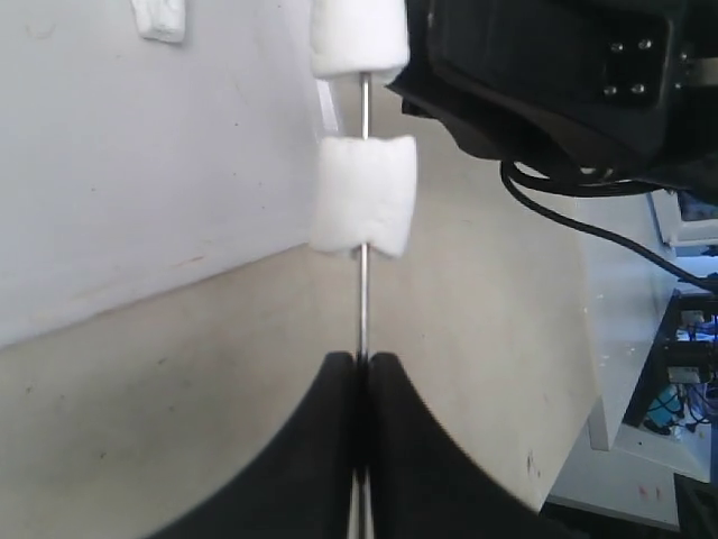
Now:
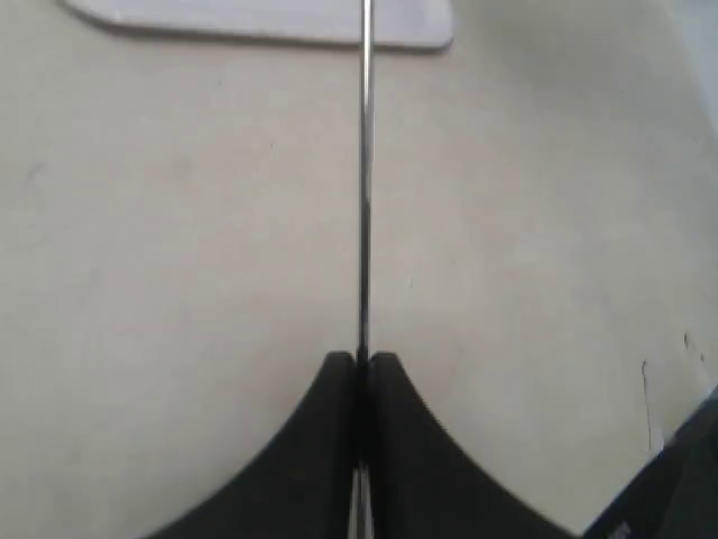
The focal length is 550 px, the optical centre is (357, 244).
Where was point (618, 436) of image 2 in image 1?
out of view
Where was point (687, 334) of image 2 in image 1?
[530, 454]
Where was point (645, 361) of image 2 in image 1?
hidden
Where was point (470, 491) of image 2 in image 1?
on the gripper
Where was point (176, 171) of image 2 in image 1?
out of view
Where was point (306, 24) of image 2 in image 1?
[180, 244]
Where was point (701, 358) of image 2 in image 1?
[537, 476]
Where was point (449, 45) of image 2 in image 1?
hidden
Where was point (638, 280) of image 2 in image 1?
[498, 416]
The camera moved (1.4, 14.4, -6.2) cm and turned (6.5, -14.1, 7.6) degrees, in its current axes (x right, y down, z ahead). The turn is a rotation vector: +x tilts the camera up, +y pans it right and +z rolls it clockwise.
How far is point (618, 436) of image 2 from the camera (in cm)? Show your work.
Same point in image 1: out of view, so can't triangulate
Estimated depth ~ 38.1 cm
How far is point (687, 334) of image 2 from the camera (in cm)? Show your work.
Same point in image 1: (530, 454)
Lens distortion: small
With the camera's turn undone = (530, 454) rotated by (-6.5, 14.1, -7.6) degrees = (747, 523)
Disparity in y = 523 - 334 = 189 px
Pixels from centre = 523 - 244 = 279 px
Depth = (focal length * move down - pixels from centre * move ahead) / disparity = (550 * 14.4 - 279 * (-6.2)) / 189 = (7920 - (-1729.8)) / 189 = 9649.8 / 189 = 51.1 cm
